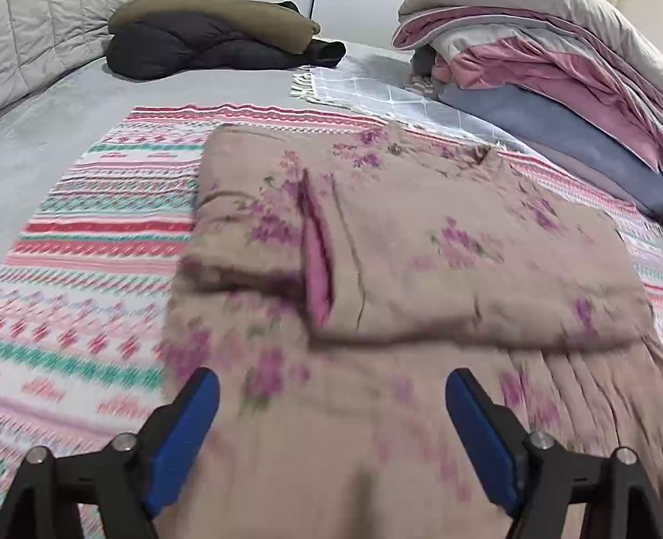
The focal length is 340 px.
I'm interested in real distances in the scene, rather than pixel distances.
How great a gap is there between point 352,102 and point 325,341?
522 millimetres

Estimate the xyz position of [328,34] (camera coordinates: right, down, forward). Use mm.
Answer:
(-18, -1255, 1480)

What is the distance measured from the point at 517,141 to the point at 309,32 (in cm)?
52.4

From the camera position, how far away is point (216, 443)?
144 mm

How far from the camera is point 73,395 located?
0.530 feet

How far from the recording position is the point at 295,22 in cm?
62.0

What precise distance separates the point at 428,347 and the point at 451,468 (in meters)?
0.080

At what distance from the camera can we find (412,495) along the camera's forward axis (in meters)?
0.143

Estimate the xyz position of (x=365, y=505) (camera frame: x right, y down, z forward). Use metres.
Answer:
(0.017, 0.115, 0.136)

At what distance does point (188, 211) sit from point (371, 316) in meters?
0.209

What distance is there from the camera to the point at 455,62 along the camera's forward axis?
0.549 metres

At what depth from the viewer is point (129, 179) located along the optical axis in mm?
317

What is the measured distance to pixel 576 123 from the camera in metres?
0.588

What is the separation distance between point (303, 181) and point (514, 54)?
57.4 cm

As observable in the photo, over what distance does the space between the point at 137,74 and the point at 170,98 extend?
19.8 centimetres

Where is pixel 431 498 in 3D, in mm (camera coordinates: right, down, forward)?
(54, 121, 143)

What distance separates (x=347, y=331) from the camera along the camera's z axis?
188mm

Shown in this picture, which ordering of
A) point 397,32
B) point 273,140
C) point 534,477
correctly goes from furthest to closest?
point 397,32 → point 273,140 → point 534,477

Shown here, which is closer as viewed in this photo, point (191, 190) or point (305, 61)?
point (191, 190)

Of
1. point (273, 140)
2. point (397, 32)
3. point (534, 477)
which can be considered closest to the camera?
point (534, 477)

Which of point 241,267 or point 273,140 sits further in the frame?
point 273,140

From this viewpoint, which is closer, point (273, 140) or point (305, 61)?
point (273, 140)

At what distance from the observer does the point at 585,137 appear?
1.960ft
